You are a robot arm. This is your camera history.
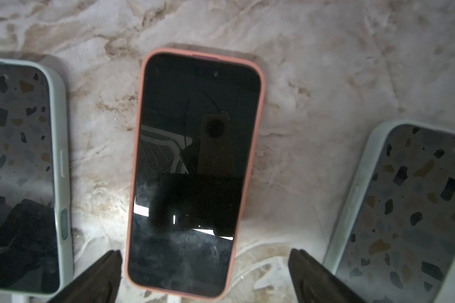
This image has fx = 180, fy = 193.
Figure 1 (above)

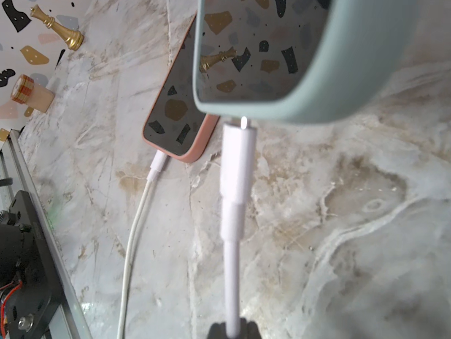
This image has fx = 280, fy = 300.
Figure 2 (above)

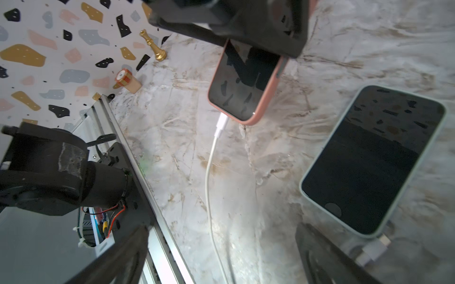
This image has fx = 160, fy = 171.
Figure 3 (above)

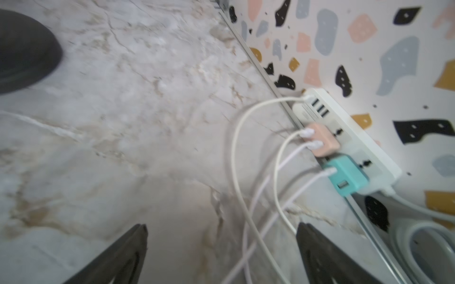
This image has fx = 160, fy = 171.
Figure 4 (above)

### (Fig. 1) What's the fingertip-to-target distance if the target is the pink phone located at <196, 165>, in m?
0.050 m

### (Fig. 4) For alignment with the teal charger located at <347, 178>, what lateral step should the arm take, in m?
0.144 m right

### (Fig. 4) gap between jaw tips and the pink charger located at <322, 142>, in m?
0.170 m

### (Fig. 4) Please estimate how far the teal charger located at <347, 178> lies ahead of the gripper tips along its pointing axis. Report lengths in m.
0.089 m

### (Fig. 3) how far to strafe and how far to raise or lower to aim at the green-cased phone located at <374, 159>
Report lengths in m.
0.150 m right, then 0.000 m up

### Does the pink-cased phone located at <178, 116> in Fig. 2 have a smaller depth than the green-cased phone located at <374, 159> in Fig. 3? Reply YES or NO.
NO

